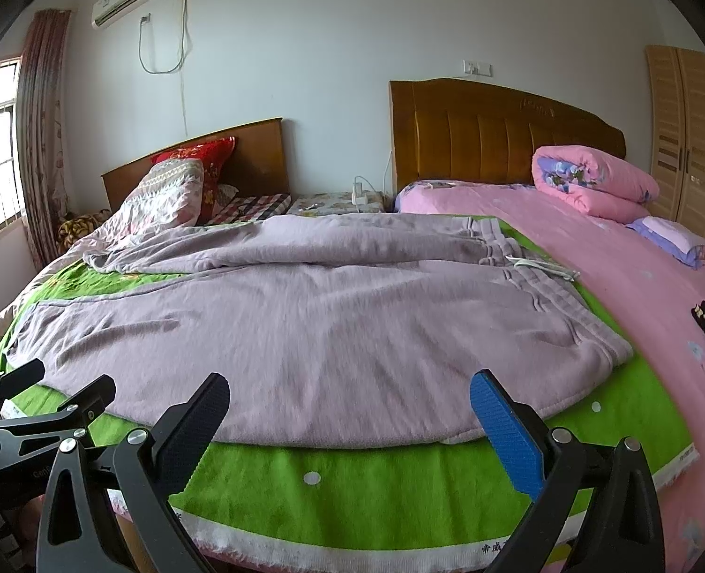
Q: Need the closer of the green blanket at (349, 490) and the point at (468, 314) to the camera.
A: The green blanket at (349, 490).
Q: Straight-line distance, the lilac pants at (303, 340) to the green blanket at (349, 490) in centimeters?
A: 13.6 cm.
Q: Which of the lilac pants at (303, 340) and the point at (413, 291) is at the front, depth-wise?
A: The lilac pants at (303, 340).
